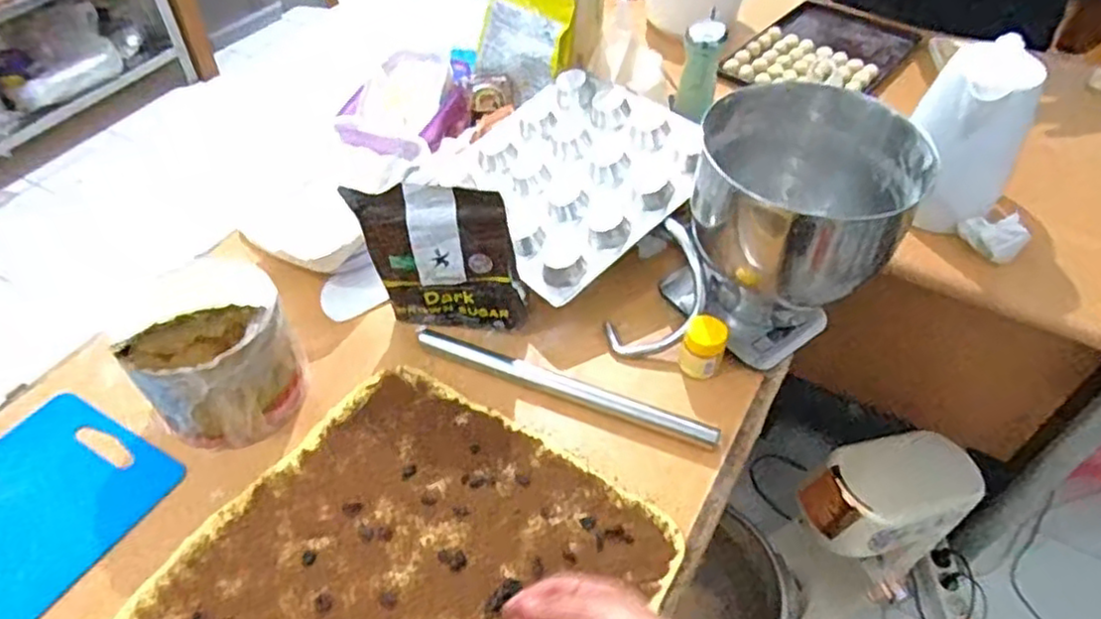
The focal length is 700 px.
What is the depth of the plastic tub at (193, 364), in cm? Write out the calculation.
Edges: (174, 269), (246, 446)
Real span ≈ 19.5 cm
Span in the image = √((246 - 174)² + (446 - 269)²) = 191 px
Distance from the camera = focal length · real span / span in the image = 700 · 19.5 / 191 = 71.5 cm
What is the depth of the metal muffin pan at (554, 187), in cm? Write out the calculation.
Edges: (522, 280), (700, 127)
Real span ≈ 30.6 cm
Span in the image = √((700 - 522)² + (280 - 127)²) = 235 px
Distance from the camera = focal length · real span / span in the image = 700 · 30.6 / 235 = 91.1 cm
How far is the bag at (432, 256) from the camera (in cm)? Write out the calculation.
Edges: (339, 189), (521, 322)
Real span ≈ 24.8 cm
Span in the image = √((521 - 339)² + (322 - 189)²) = 225 px
Distance from the camera = focal length · real span / span in the image = 700 · 24.8 / 225 = 77.2 cm
